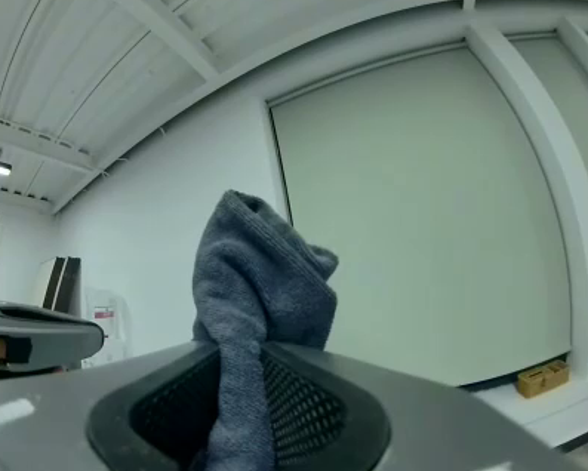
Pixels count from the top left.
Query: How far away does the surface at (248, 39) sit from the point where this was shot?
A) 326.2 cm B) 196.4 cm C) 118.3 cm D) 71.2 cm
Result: C
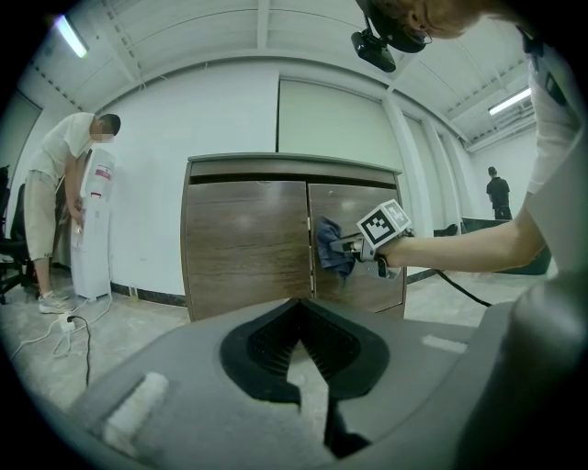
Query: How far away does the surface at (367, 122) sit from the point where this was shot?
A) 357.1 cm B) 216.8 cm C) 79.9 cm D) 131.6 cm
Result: D
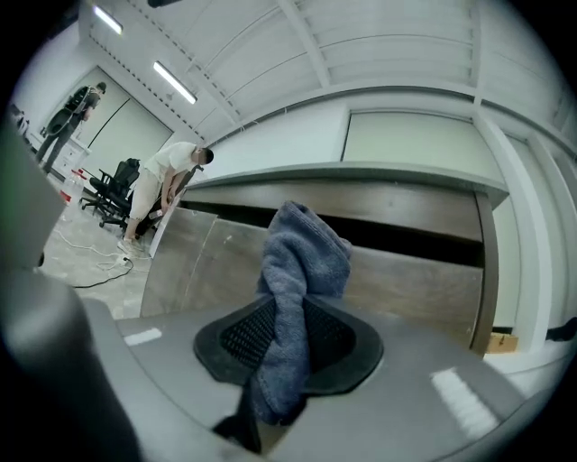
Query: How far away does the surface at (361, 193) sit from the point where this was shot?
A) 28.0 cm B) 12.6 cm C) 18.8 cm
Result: B
